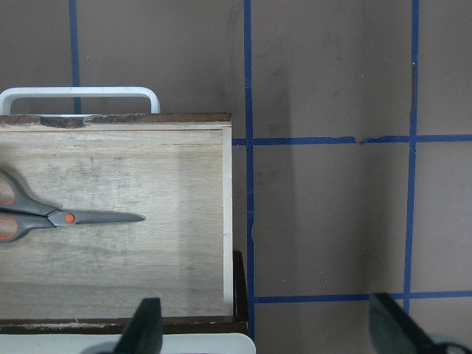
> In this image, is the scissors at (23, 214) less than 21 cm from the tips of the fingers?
no
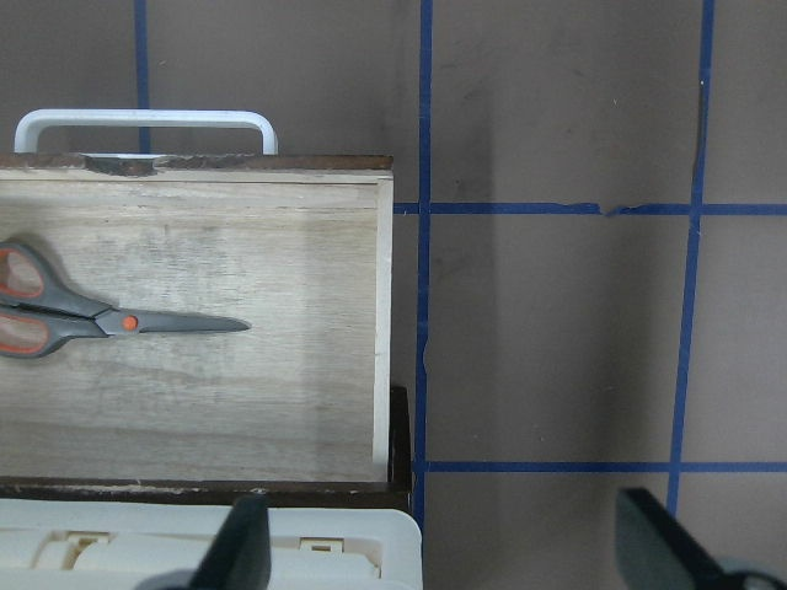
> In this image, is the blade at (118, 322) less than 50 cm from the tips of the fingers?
yes
